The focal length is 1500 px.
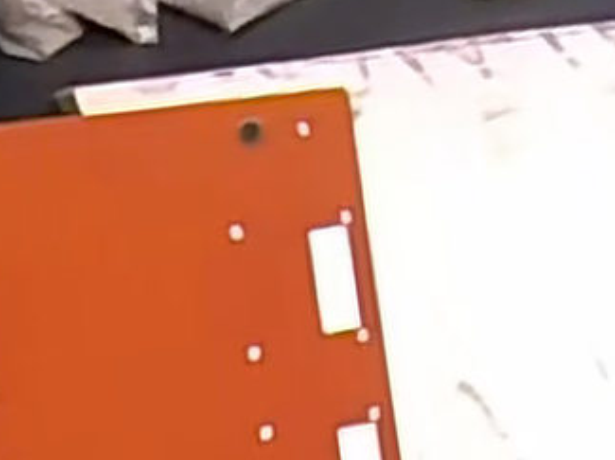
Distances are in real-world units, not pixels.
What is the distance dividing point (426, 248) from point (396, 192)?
43 mm

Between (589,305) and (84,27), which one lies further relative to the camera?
(84,27)

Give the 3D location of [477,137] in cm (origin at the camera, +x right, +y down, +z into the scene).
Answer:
(9.4, -5.1, 82.6)

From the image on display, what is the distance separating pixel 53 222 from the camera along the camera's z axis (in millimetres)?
430

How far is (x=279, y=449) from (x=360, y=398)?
0.095ft

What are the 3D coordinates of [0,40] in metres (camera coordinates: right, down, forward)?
(-0.177, -0.109, 0.886)

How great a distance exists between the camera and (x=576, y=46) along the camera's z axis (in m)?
0.91

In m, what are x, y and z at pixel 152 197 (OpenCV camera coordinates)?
(-0.045, -0.009, 0.439)

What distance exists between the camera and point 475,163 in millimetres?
808

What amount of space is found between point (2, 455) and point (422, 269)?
345 millimetres

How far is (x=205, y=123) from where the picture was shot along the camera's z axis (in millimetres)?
444

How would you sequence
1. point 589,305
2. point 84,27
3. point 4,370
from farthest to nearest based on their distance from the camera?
point 84,27 > point 589,305 > point 4,370

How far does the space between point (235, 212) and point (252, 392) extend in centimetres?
5.4

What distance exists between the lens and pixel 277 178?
449mm

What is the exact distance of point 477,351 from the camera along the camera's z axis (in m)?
0.69

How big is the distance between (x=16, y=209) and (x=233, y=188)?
0.06 metres

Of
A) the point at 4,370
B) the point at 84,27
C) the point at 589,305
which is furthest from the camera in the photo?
the point at 84,27

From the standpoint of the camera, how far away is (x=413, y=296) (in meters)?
0.72

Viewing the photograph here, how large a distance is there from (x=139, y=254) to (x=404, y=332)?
279mm

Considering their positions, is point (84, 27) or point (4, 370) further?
point (84, 27)

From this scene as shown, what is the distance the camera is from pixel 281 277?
44.9 cm

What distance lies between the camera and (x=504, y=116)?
84.5 centimetres
